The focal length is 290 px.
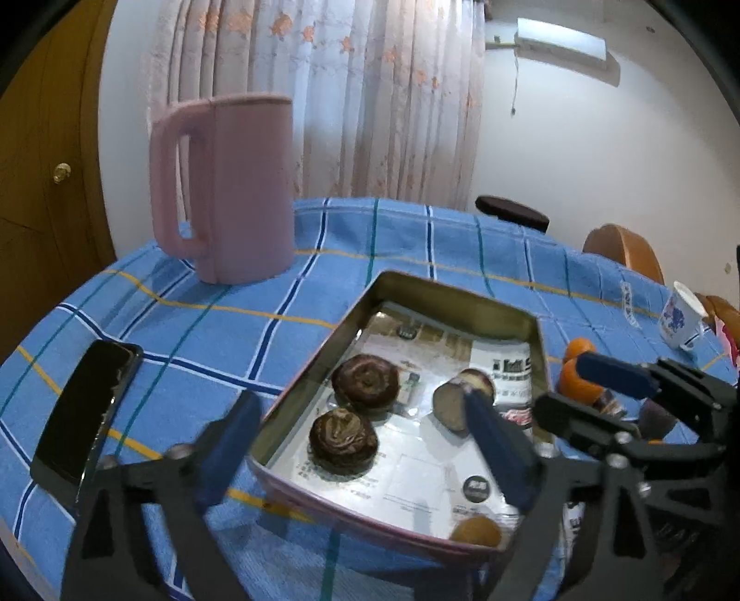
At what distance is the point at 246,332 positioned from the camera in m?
0.229

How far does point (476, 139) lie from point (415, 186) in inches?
40.25

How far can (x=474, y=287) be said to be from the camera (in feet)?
1.100

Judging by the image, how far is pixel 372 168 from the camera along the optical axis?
1.240 m

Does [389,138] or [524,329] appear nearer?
[524,329]

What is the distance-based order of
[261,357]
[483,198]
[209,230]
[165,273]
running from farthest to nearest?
[483,198], [165,273], [209,230], [261,357]

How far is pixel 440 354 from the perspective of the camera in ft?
0.756

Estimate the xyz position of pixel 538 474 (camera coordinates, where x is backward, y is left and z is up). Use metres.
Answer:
(-0.059, -0.050, -0.045)

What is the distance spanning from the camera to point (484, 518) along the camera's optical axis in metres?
0.111

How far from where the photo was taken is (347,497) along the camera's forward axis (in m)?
0.131

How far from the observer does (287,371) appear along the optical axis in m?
0.201

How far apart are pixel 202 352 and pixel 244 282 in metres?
0.119

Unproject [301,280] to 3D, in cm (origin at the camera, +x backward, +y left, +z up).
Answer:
(-30.8, 6.8, 4.0)

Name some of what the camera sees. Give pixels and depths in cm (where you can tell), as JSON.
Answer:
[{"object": "black phone", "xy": [86, 412]}, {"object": "yellow-brown fruit", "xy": [477, 532], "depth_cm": 10.0}, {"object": "tall pink jug", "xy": [227, 190], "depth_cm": 24.1}, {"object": "wooden chair", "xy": [622, 250]}, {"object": "paper cup", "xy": [682, 317]}, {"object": "metal tray", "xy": [444, 289], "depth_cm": 24.0}]

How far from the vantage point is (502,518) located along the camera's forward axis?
119mm

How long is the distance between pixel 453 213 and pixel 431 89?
1.553 m

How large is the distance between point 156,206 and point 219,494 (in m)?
0.243
